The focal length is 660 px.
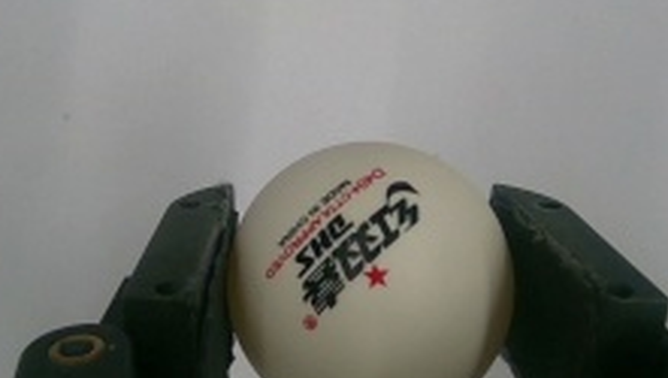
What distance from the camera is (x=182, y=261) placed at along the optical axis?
7.6 centimetres

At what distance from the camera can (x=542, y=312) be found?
0.263 ft

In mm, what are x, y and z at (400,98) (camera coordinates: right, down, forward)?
(23, -32, 231)

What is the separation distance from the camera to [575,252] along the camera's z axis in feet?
0.255

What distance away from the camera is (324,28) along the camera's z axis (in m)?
0.229

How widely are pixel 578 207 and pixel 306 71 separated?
107 millimetres

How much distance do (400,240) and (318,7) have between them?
175 millimetres

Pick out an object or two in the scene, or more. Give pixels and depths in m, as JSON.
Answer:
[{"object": "white ball", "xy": [367, 282], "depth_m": 0.067}]

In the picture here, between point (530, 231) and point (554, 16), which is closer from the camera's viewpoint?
point (530, 231)

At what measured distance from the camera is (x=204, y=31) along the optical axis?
0.225 meters

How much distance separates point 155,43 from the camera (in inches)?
8.77

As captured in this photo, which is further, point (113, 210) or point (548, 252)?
point (113, 210)

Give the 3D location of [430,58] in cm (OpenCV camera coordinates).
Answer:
(3.4, -4.5, 23.2)

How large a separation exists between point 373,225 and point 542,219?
1.17 inches

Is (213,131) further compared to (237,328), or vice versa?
(213,131)

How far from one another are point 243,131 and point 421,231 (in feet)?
0.532

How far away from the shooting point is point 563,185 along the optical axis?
0.773 ft

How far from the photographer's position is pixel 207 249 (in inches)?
3.13
